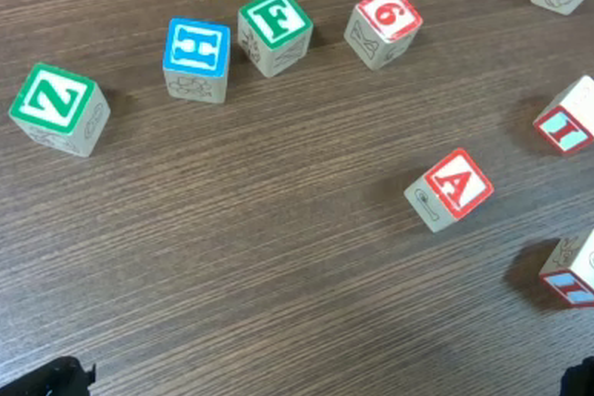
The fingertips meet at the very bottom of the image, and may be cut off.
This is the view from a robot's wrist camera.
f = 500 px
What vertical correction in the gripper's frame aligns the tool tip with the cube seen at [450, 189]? 3.2 centimeters down.
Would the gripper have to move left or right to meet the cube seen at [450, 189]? Right.
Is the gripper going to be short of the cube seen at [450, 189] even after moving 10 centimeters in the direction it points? Yep.
